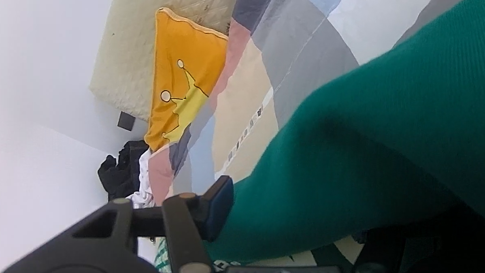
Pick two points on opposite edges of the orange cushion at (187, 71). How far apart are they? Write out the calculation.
Real size ≈ 40.6 cm
Edge pixels: (182, 135), (192, 20)
Apparent size = √((192 − 182)² + (135 − 20)²) = 115 px
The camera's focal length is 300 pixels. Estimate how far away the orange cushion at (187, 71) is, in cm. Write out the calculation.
Distance from the camera = focal length × real size / apparent size = 300 × 40.6 / 115 = 105.9 cm
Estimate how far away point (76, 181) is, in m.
1.33
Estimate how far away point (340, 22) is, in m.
0.42
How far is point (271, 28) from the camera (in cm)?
64.7
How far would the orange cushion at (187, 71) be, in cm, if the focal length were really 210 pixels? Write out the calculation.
Distance from the camera = focal length × real size / apparent size = 210 × 40.6 / 115 = 74.1 cm
